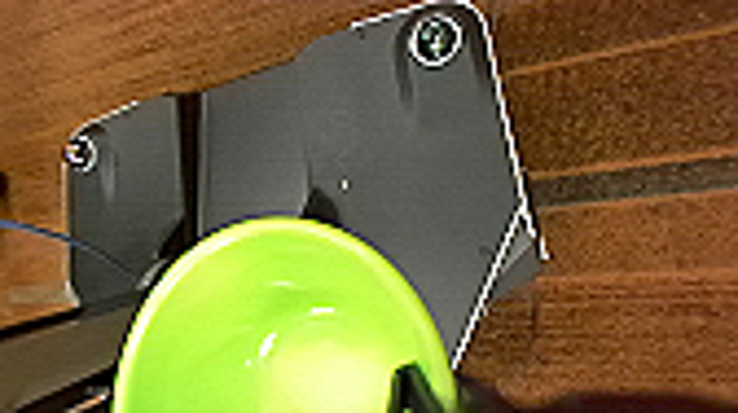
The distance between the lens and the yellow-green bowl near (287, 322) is 17.3 cm.
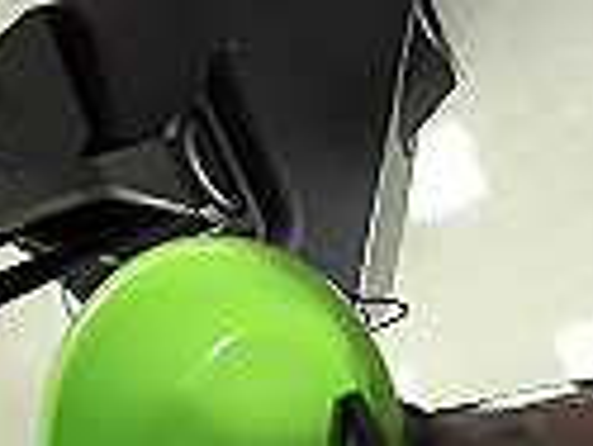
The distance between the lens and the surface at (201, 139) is 43.2 cm.
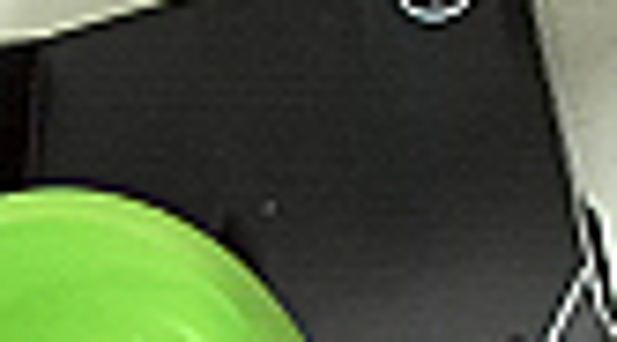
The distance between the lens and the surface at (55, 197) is 14.7 cm.
